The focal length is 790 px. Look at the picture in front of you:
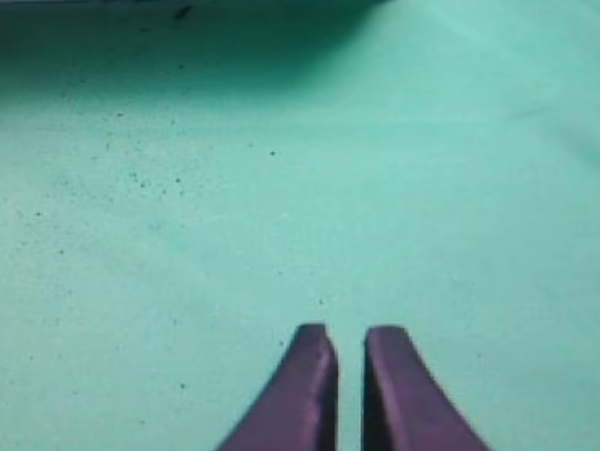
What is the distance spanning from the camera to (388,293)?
0.952ft

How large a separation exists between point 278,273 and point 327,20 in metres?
0.202

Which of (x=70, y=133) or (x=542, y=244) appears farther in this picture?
(x=70, y=133)

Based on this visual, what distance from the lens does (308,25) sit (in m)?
0.447

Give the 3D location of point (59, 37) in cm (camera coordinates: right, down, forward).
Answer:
(-13.9, -10.8, 46.0)

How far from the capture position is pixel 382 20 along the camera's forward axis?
44.4cm

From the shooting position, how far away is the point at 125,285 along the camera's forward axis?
30.7 cm

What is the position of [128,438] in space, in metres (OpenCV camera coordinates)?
(-0.052, 0.065, 0.258)

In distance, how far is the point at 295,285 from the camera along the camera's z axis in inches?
11.70

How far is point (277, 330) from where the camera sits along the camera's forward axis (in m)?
0.283

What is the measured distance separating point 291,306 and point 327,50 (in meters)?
0.182

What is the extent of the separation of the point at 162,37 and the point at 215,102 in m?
0.080

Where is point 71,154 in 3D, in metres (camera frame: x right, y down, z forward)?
(-0.105, -0.033, 0.373)

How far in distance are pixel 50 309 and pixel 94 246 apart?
0.033 m

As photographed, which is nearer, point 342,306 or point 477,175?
point 342,306

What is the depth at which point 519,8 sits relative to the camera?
0.440 meters

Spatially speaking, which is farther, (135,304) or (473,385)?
(135,304)

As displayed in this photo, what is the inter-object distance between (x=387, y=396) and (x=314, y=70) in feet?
1.085

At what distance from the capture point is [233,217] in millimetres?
329

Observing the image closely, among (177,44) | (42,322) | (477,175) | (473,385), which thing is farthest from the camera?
(177,44)

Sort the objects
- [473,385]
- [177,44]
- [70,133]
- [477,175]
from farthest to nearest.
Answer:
[177,44], [70,133], [477,175], [473,385]

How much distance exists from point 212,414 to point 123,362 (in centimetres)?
3.9

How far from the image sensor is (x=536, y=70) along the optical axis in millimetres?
391
